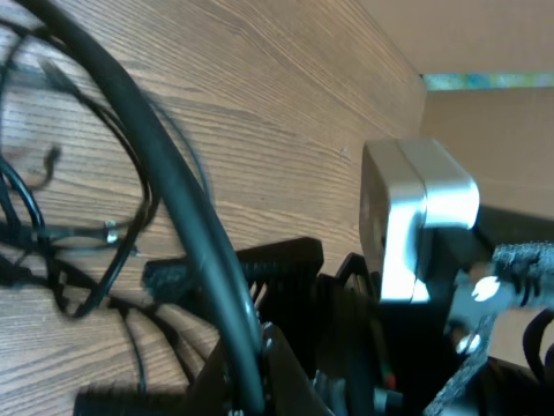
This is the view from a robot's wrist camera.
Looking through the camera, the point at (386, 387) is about 122mm away.
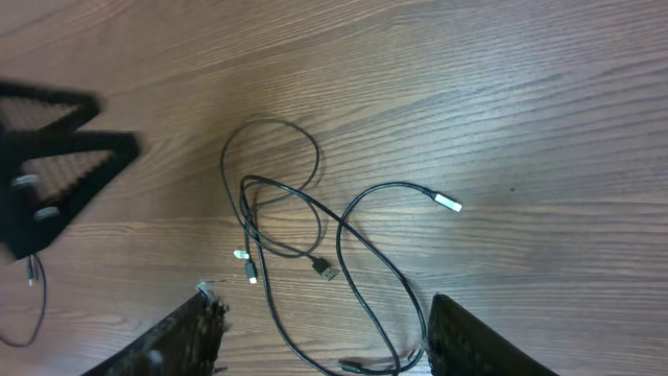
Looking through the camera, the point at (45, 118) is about 235mm away.
